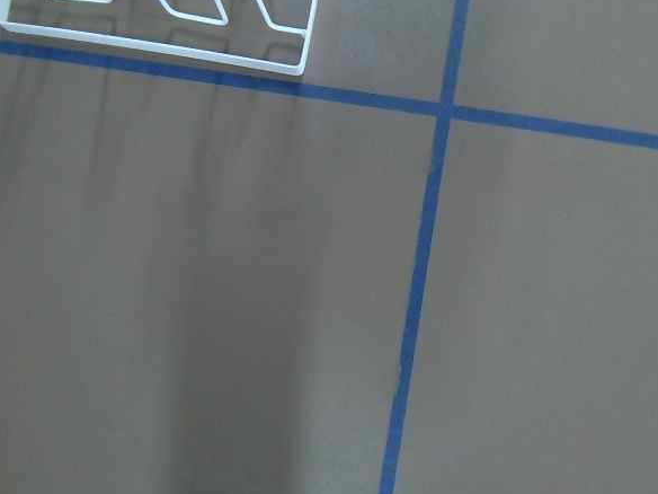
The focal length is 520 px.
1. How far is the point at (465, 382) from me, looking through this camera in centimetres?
That's 36.2 centimetres.
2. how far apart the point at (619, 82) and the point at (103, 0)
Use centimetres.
Best guess: 37.4 centimetres.
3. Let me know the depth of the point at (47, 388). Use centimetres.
It's 37.1 centimetres away.
